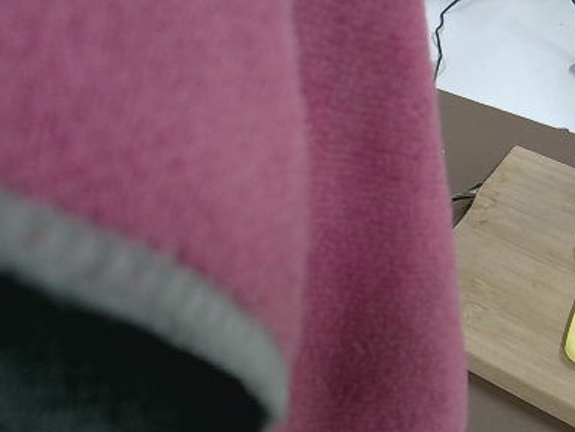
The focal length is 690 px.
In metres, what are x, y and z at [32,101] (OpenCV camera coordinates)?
(-0.025, -0.011, 0.071)

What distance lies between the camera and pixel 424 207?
119 millimetres

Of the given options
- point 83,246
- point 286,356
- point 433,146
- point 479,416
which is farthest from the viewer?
point 479,416

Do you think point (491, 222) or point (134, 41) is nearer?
point (134, 41)

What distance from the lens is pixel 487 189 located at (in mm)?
568

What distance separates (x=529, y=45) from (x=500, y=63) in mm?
79

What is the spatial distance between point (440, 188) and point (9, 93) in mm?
74

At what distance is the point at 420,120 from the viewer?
11.7cm

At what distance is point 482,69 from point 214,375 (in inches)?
37.90

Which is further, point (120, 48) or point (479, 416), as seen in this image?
point (479, 416)

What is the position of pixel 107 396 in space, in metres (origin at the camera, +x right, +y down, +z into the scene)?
(-0.021, 0.021, 0.083)

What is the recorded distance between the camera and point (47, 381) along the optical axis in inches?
3.12

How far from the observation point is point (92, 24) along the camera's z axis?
2.94 inches

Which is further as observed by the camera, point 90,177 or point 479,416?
point 479,416

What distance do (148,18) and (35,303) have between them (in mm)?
34

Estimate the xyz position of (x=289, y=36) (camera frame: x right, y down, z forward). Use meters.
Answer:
(0.000, -0.025, 0.097)

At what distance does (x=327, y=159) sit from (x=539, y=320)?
0.391 meters

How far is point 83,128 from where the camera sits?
0.074 meters

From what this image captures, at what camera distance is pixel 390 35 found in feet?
0.372

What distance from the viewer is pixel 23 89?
7.1cm

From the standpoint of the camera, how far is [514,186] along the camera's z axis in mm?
570

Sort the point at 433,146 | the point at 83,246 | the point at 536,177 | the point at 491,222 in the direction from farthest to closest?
the point at 536,177 → the point at 491,222 → the point at 433,146 → the point at 83,246

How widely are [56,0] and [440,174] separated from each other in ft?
0.231
